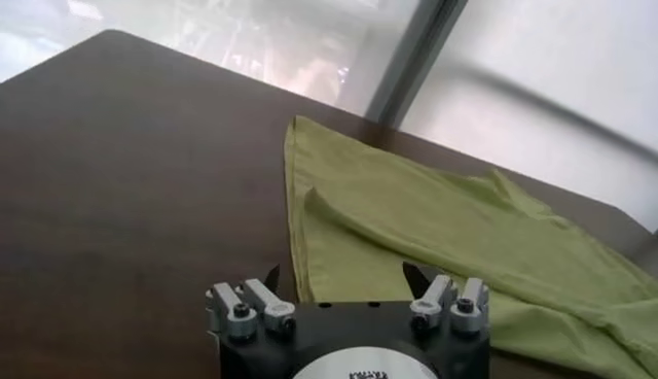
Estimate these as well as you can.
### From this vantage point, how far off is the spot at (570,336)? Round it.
33 cm.

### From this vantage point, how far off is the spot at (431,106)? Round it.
83 cm.

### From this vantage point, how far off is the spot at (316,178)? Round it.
39 cm.

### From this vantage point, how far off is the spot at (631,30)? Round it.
77 cm.

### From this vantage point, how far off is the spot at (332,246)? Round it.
31 cm.

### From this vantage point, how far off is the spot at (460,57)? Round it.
77 cm.

